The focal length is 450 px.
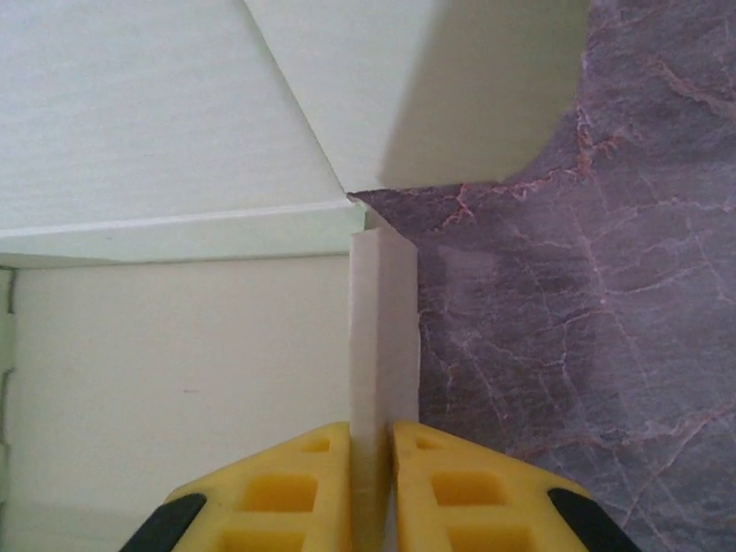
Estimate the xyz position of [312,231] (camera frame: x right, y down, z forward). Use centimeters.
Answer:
(-1.5, -1.0, 10.8)

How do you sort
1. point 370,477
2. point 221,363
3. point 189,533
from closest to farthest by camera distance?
point 189,533, point 370,477, point 221,363

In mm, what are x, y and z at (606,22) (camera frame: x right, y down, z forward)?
(58, -62, 111)

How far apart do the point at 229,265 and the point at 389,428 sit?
7.3 centimetres

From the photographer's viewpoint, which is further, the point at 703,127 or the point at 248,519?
the point at 703,127

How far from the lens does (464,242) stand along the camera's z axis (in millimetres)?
119

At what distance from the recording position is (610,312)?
0.351 ft

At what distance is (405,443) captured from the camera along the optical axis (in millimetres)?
79

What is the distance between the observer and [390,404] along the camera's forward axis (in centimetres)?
9.1

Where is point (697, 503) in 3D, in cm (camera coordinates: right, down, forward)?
(7.2, 5.1, 9.9)

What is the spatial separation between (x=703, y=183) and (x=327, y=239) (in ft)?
0.292

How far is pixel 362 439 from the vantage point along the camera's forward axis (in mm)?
82

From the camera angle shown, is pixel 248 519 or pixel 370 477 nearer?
pixel 248 519

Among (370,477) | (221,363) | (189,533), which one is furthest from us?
(221,363)

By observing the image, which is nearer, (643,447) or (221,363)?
(643,447)

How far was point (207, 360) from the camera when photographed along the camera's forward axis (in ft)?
0.445

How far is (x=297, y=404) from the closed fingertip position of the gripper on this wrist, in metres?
0.039

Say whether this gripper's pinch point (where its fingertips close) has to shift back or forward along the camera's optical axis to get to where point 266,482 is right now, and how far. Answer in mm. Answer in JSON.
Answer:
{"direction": "back", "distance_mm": 22}

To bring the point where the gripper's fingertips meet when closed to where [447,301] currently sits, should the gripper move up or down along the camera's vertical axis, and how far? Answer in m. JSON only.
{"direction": "up", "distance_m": 0.027}

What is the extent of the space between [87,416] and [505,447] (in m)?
0.131

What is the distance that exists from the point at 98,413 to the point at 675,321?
0.553ft

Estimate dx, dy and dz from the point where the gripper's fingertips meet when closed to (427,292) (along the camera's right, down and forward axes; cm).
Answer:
(1.4, -3.0, 2.8)

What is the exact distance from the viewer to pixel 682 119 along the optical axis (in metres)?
0.104

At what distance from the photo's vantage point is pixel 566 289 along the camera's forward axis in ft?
0.362

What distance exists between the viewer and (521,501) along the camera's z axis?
0.062 m

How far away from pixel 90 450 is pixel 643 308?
0.168 m

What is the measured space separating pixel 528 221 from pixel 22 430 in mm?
178
